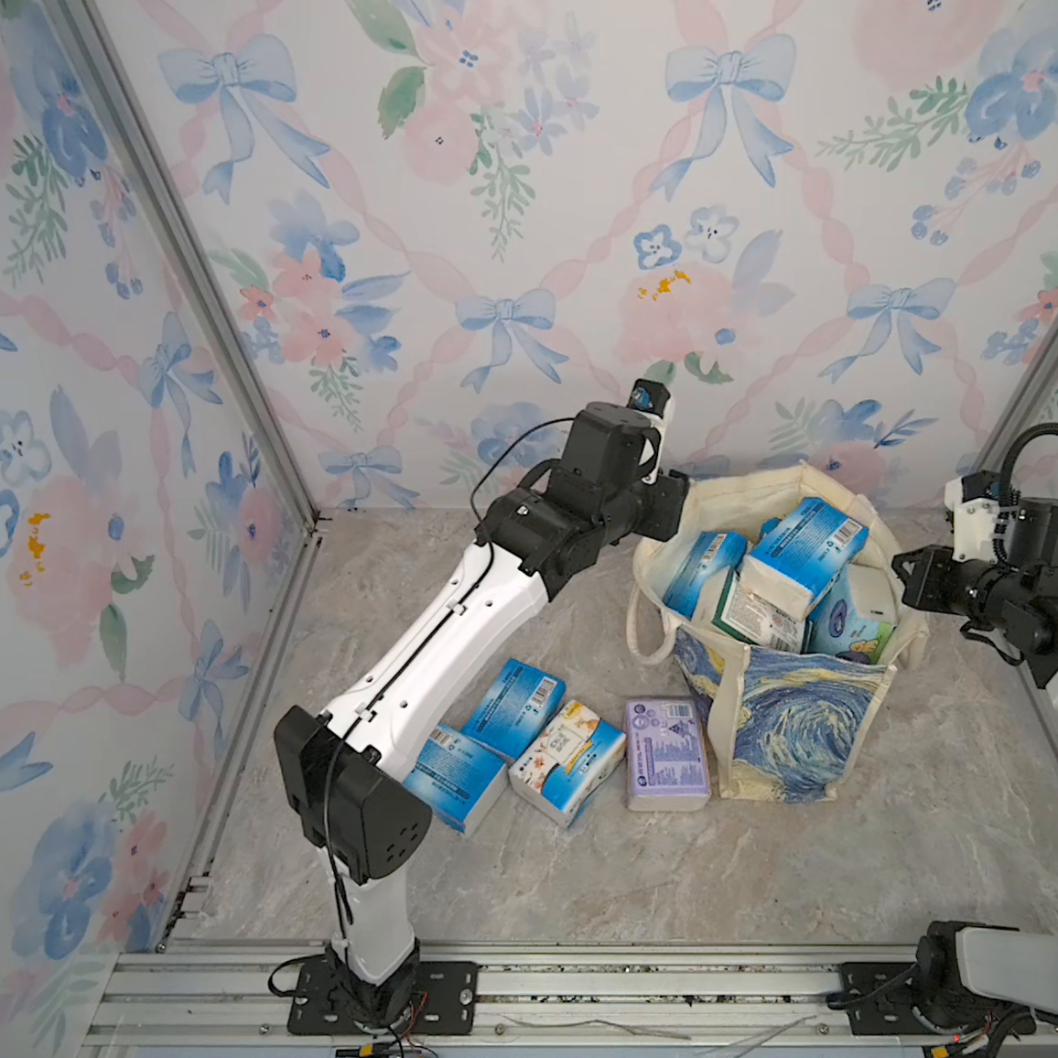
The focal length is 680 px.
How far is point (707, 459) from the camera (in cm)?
118.9
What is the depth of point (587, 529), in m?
0.54
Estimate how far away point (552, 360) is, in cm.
104.4
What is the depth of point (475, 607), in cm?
50.2
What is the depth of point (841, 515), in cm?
83.4
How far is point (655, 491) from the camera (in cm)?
67.3
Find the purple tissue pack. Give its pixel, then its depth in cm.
(664, 728), 91.1 cm
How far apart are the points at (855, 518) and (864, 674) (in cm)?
22.1
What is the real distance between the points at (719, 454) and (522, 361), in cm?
37.2
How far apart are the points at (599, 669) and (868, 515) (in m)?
0.44
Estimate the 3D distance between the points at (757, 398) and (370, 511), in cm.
71.3
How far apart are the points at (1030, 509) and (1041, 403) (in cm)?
59.3
